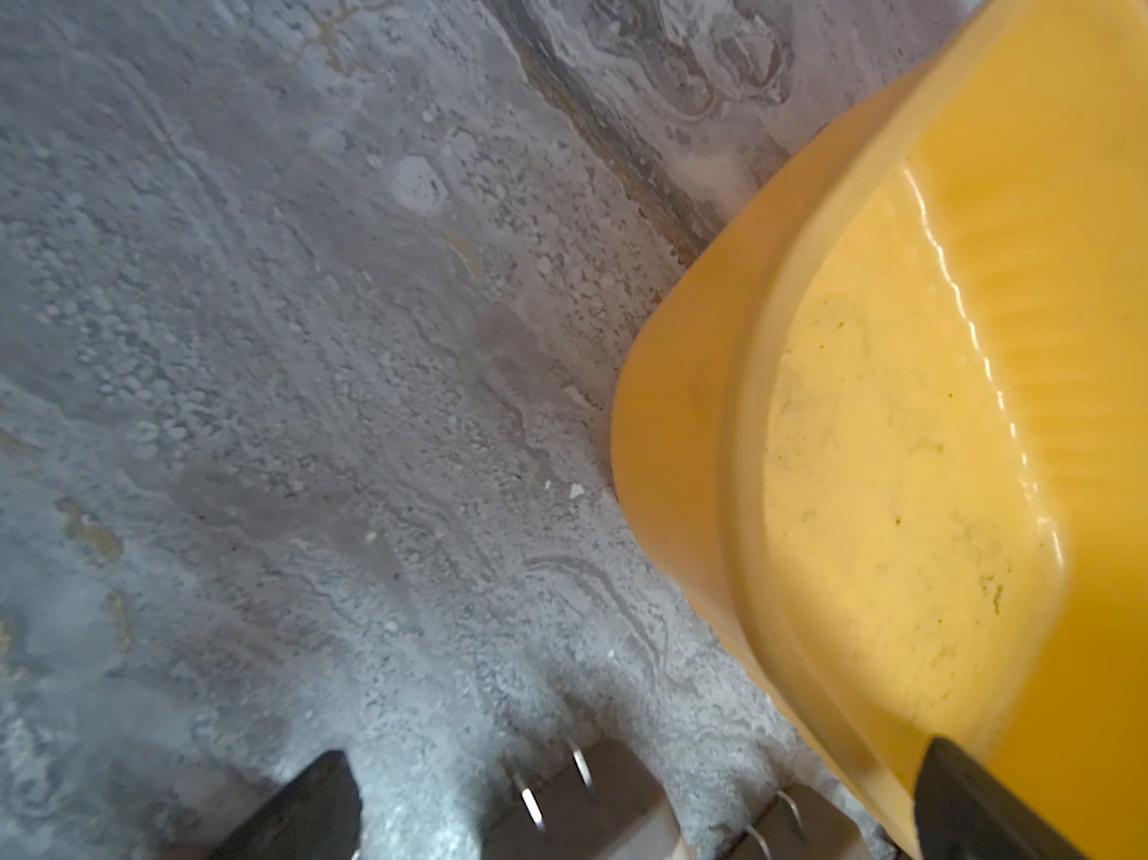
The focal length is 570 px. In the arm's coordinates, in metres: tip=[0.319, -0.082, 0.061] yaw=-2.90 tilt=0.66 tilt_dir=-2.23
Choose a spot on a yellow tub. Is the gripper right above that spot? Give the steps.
Yellow tub: at (941, 345)
Spot straight below the gripper: (533, 658)
Gap right in the picture ≈ 0.145 m
Gap up in the picture ≈ 0.073 m
Picture right, in the arm's axes = (cos(yaw), sin(yaw)) = (cos(-2.90), sin(-2.90)) = (-0.971, -0.239)
Picture up, in the arm's axes = (-sin(yaw), cos(yaw)) = (0.239, -0.971)
Move = gap right * picture right + gap up * picture up = 0.145 * (-0.971, -0.239) + 0.073 * (0.239, -0.971) = (-0.123, -0.106) m
Goal = tip + move = (0.319, -0.082) + (-0.123, -0.106) = (0.196, -0.188) m
Length of the move = sqrt((-0.123)^2 + (-0.106)^2) = 0.162 m
Lined up (within 0.02 m)? 0.162 >= 0.02, so no
